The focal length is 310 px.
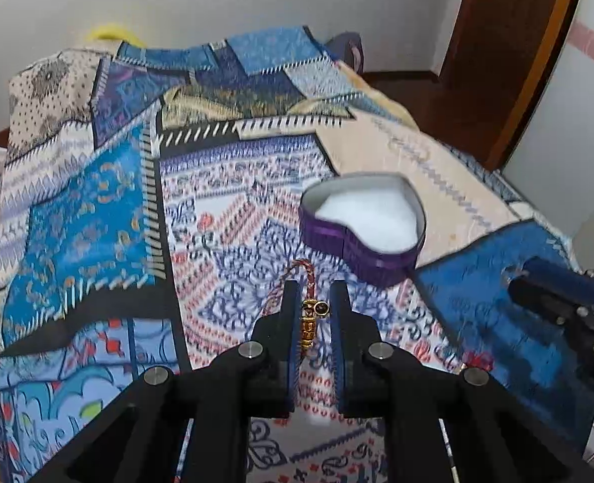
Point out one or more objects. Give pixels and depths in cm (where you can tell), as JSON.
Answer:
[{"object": "wooden door", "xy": [517, 14], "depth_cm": 103.2}, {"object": "purple heart-shaped box", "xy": [366, 230]}]

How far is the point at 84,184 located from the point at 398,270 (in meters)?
0.29

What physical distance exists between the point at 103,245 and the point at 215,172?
12.3 centimetres

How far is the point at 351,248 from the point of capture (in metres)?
0.21

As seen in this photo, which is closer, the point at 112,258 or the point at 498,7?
the point at 112,258

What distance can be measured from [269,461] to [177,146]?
0.28m

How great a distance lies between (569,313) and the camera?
10.8 centimetres

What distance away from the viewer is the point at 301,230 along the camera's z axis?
0.24m

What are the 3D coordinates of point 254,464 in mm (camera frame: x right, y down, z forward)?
(-23, 109, 121)

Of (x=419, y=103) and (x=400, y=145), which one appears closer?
(x=400, y=145)

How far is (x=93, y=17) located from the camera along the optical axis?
802 millimetres

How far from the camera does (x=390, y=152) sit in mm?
326

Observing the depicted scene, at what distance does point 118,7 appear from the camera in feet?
2.72

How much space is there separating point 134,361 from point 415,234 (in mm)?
199

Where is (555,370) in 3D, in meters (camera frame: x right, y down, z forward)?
(0.196, 0.107, 0.161)

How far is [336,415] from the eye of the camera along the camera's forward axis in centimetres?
15.3

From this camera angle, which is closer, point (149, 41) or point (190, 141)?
point (190, 141)

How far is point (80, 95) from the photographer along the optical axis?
375 millimetres
